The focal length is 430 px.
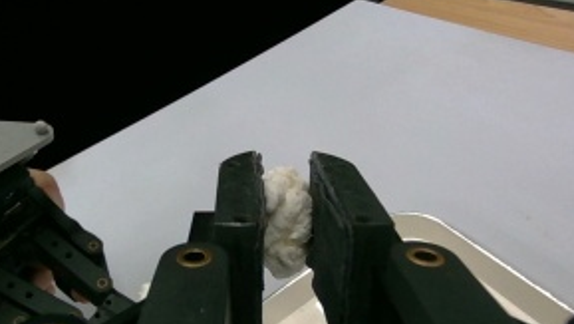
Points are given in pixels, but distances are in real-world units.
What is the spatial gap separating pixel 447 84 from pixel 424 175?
123mm

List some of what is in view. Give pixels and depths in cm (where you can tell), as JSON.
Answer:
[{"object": "marshmallow", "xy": [285, 217], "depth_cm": 9.4}, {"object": "tray", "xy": [463, 255]}]

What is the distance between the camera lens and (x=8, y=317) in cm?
18.1

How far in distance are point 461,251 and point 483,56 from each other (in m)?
0.241

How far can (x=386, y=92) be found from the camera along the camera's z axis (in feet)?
1.418

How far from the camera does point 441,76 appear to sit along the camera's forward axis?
42.6 centimetres

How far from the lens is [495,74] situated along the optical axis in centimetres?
40.7

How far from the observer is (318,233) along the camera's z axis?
0.092 metres

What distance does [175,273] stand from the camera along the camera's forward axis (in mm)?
66

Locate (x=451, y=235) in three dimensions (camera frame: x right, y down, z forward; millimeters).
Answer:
(100, 45, 273)

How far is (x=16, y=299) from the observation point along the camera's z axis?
183 mm

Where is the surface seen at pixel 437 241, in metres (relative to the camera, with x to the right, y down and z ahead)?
(0.095, 0.050, 0.283)

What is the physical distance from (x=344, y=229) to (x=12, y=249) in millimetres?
184

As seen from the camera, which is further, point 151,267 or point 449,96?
point 449,96

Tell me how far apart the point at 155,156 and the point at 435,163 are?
279mm

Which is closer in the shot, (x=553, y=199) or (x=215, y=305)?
(x=215, y=305)

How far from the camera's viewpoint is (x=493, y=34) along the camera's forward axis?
0.457 m

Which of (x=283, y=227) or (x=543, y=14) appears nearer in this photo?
(x=283, y=227)
